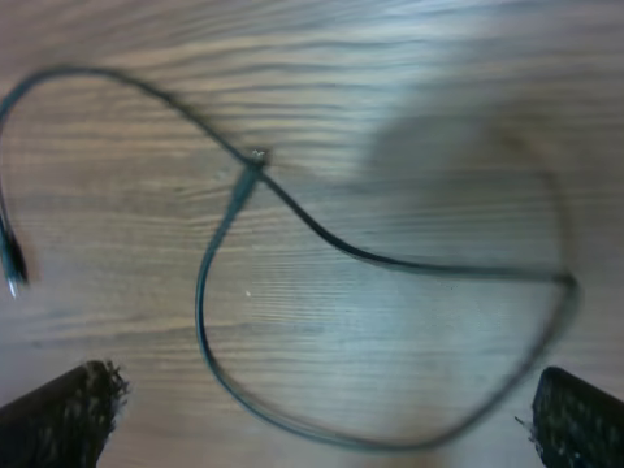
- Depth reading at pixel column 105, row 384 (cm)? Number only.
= 8.8
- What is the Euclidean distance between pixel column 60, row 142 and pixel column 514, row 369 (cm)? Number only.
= 29.2
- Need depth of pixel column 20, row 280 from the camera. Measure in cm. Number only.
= 32.6
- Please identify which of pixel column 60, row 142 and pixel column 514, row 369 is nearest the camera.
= pixel column 514, row 369
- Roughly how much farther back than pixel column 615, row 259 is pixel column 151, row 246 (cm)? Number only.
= 8.7
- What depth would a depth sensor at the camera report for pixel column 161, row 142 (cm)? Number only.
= 23.5
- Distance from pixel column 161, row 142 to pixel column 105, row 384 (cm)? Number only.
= 17.2
